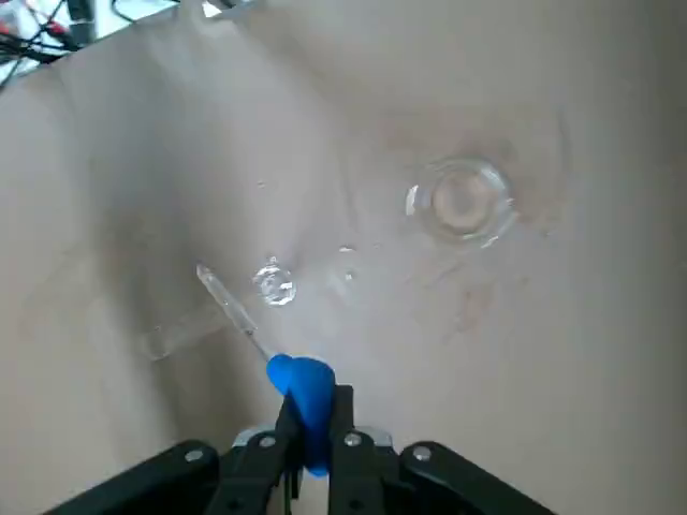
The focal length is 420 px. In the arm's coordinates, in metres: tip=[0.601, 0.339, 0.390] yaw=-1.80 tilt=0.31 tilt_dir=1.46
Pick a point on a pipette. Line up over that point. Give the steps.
Pipette: pixel (281, 359)
Spot straight below the gripper: (433, 257)
Gap right in the image ≈ -0.013 m
Gap up in the image ≈ 0.020 m, ignoring height (the point only appears below the landing spot because of the viewpoint)
Image right, in the arm's axes = (cos(yaw), sin(yaw)) = (cos(-1.80), sin(-1.80)) = (-0.227, -0.974)
Image up, in the arm's axes = (-sin(yaw), cos(yaw)) = (0.974, -0.227)
Move = gap right * image right + gap up * image up = -0.013 * (-0.227, -0.974) + 0.020 * (0.974, -0.227) = (0.022, 0.008) m
Goal = tip + move = (0.601, 0.339) + (0.022, 0.008) = (0.623, 0.347) m
Distance to move = sqrt(0.022^2 + 0.008^2) = 0.023 m
Already lined up (within 0.02 m)? 0.023 >= 0.02, so no
